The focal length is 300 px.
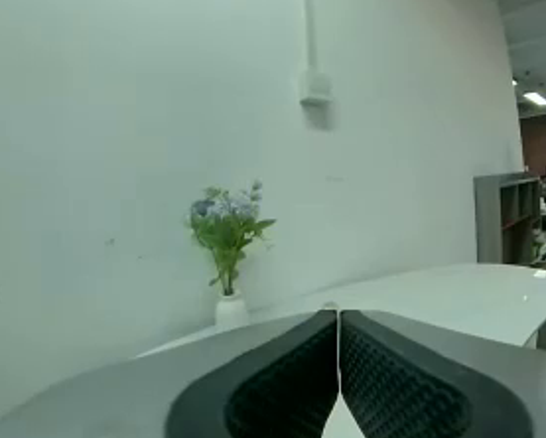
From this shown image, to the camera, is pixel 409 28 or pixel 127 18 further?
pixel 409 28

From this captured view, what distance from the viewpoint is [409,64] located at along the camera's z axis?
96.9cm

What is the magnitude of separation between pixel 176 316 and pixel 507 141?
2.035 metres

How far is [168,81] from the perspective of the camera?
601mm

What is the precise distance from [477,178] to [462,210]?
209 mm

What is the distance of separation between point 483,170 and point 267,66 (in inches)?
51.39

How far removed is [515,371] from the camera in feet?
0.191

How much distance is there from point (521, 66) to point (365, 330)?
4567 mm

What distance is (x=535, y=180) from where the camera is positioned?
148.1 centimetres

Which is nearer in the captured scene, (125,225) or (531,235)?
(125,225)

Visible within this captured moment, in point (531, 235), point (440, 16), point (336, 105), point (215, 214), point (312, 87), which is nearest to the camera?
point (215, 214)

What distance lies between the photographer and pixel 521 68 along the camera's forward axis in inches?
107.99

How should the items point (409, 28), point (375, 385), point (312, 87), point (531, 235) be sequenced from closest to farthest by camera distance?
1. point (375, 385)
2. point (312, 87)
3. point (409, 28)
4. point (531, 235)

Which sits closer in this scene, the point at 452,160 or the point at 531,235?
the point at 452,160

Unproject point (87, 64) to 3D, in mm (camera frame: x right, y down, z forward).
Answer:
(-388, -294, 521)

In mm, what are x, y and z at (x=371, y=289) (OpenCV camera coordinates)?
(272, 205, 814)

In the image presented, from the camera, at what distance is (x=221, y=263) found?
0.528m

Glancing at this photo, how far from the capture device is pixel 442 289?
0.728 metres

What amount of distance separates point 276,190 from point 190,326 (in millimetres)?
379

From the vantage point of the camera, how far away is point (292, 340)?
0.318ft

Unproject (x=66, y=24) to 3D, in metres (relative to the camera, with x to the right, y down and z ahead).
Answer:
(-0.442, -0.369, 0.484)

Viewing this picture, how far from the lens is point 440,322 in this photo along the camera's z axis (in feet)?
1.852

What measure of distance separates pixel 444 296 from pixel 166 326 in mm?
658
